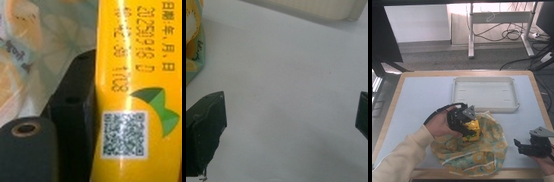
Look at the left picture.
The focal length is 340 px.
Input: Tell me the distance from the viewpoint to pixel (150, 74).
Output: about 8.9 cm
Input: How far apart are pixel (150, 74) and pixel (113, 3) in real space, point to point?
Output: about 2.4 cm
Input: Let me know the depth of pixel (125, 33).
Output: about 9.4 cm
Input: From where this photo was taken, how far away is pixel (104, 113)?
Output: about 8.9 cm
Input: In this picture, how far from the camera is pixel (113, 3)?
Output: about 9.7 cm
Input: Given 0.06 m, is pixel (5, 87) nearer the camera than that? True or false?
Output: false
